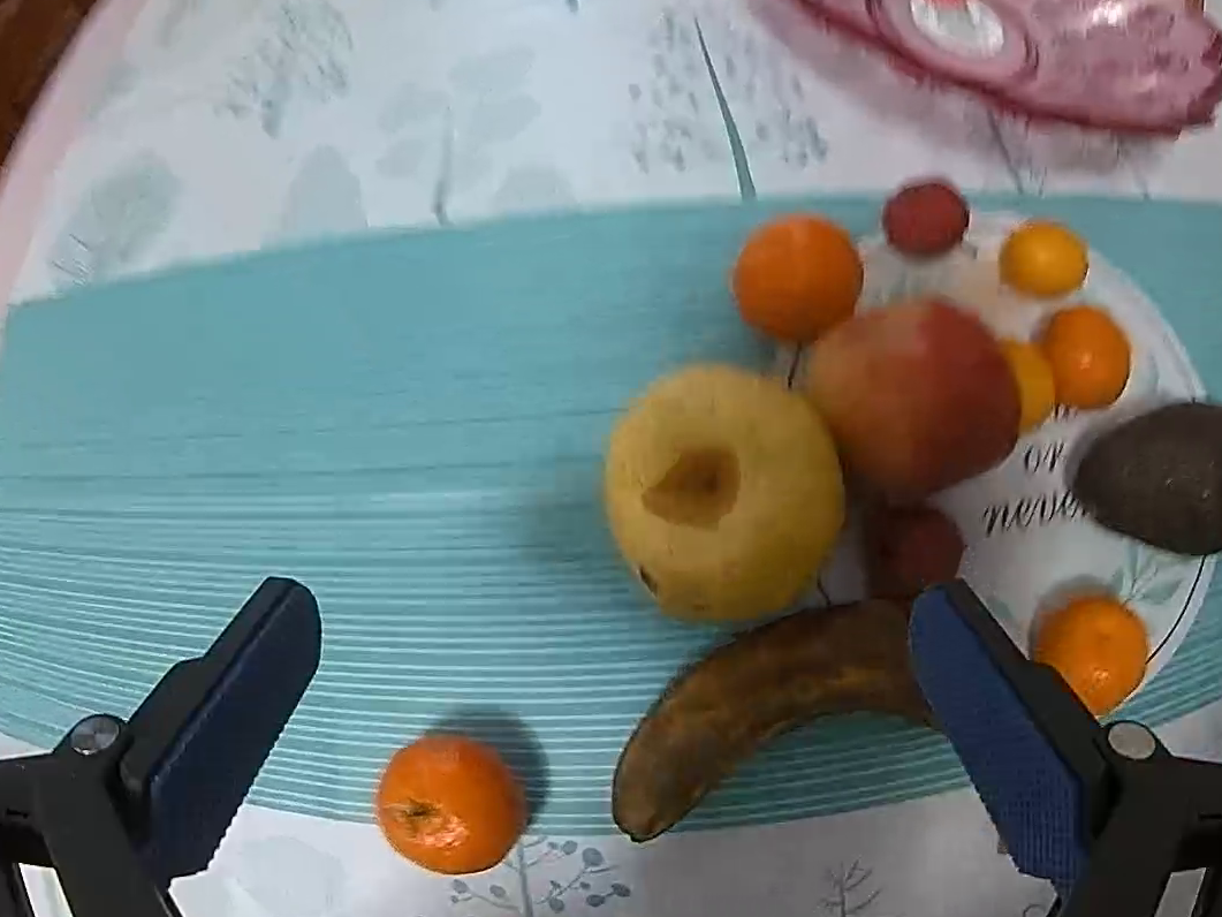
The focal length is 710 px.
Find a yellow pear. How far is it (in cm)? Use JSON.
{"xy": [722, 470], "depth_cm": 17.8}
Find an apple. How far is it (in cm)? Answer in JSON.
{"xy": [913, 392], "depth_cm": 18.0}
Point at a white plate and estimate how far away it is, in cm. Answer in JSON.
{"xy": [1035, 553], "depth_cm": 21.2}
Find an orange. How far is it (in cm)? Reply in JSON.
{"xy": [447, 797], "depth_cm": 17.0}
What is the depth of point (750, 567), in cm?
17.2
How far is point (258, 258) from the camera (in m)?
0.287
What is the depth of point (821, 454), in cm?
18.0
